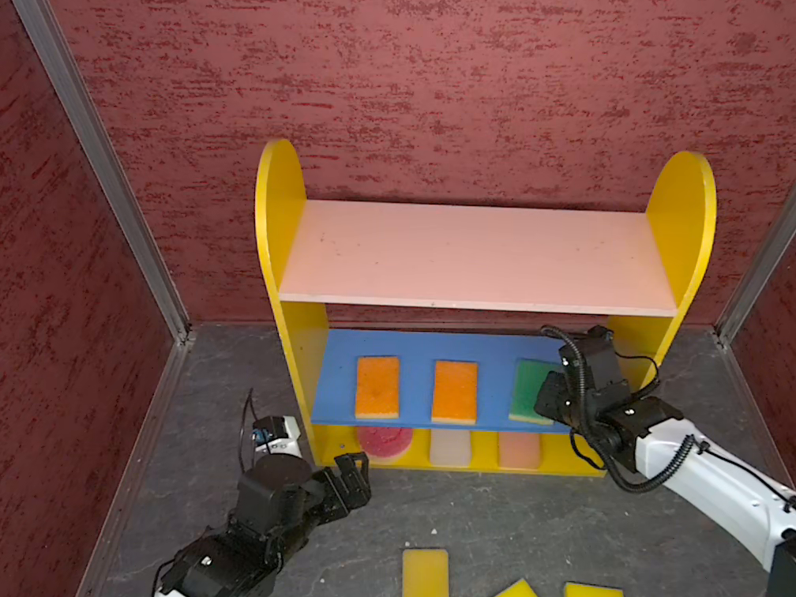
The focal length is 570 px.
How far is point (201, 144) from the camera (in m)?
0.955
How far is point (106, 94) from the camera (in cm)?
89.9
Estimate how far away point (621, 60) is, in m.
0.848
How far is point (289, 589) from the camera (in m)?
0.878
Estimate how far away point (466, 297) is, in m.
0.706
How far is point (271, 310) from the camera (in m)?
0.727
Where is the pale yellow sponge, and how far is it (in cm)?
(425, 576), 87.9 cm
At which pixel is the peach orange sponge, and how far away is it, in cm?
(516, 450), 100.1 cm
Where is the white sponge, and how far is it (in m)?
(449, 448), 0.996 m
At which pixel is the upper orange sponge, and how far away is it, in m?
(377, 379), 0.939 m
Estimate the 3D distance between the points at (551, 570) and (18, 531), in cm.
76.7
